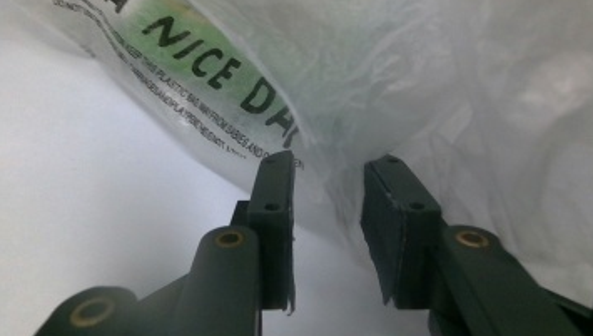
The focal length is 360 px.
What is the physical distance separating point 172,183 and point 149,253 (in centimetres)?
3.1

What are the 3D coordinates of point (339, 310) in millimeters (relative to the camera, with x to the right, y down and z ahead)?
(16, 53, 137)

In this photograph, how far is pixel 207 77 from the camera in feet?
0.471

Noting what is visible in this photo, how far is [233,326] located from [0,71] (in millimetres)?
227

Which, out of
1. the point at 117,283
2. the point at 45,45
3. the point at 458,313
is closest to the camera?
the point at 458,313

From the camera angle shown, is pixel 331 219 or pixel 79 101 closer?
pixel 331 219

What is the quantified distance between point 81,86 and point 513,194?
0.206 meters

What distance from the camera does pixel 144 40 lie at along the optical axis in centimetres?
15.9

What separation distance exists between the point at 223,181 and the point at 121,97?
0.075m

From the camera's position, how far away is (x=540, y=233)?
0.119 meters

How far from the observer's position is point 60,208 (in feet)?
0.534

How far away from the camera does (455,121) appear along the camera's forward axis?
0.442 feet

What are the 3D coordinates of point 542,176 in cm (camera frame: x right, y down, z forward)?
(8.5, 0.3, 12.4)

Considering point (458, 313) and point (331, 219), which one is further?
point (331, 219)

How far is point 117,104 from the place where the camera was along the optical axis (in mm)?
182

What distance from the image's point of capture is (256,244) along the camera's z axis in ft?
0.226

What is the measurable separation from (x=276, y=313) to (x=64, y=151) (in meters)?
0.127

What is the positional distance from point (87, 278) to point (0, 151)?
3.34 inches

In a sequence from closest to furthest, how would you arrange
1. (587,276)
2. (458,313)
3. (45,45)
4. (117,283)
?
1. (458,313)
2. (587,276)
3. (117,283)
4. (45,45)

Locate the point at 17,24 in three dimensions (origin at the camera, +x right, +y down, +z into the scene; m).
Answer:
(-0.165, -0.085, 0.211)

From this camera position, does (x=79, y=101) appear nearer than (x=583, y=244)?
No

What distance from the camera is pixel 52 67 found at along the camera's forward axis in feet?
0.641

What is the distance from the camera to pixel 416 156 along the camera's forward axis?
0.131m
